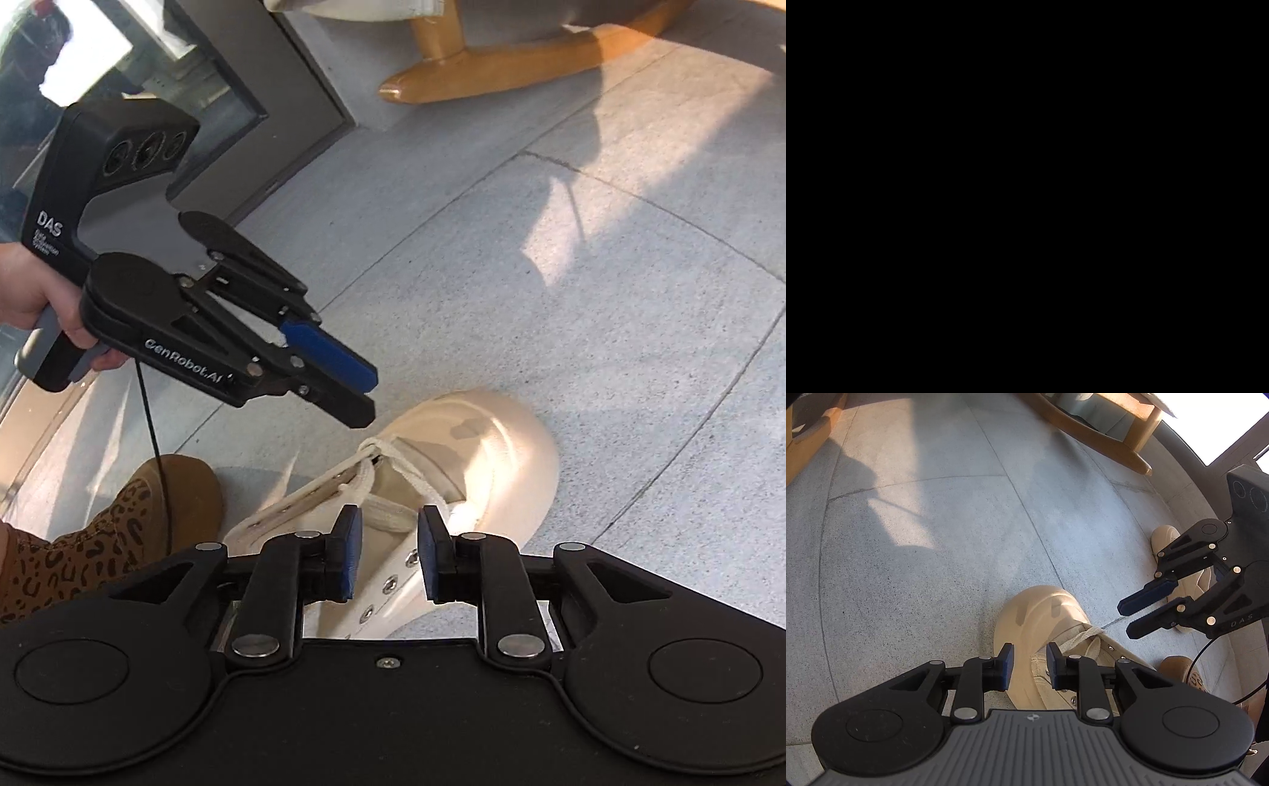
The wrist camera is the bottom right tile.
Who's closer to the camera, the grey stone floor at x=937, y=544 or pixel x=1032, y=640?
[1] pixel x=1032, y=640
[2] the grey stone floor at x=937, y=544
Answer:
1
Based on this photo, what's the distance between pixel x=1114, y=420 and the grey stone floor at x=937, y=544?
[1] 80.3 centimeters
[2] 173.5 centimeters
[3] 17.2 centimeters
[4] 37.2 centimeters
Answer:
1
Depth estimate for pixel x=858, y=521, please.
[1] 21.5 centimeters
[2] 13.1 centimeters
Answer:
1
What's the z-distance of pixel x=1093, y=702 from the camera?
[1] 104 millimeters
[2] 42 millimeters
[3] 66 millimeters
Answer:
3
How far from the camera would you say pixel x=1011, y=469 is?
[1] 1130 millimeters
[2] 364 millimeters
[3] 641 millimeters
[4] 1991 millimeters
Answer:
2
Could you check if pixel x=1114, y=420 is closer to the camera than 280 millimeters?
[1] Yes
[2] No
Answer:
2
